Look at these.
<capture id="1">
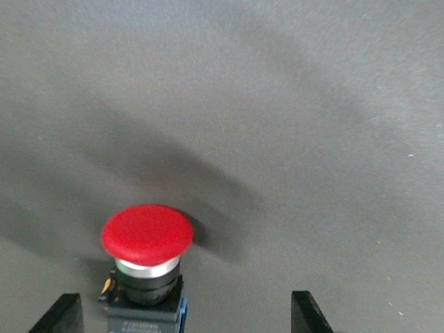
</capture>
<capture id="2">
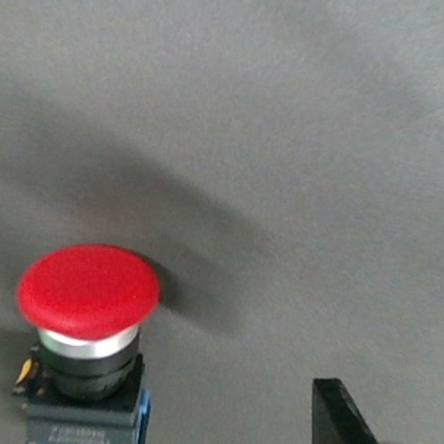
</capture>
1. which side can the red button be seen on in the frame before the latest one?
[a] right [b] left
b
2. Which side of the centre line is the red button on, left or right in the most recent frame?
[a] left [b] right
a
